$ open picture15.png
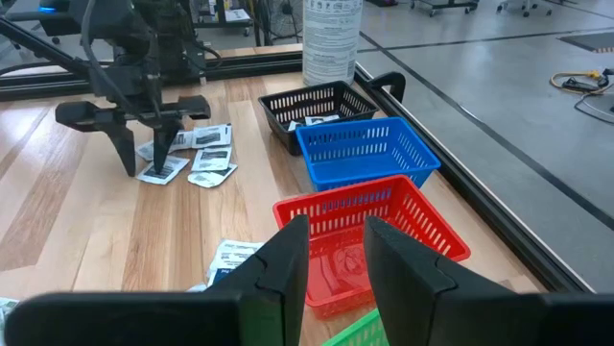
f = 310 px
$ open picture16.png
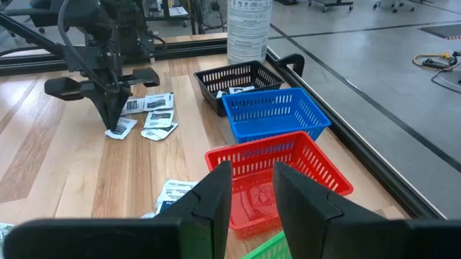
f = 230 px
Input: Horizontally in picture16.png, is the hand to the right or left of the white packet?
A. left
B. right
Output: B
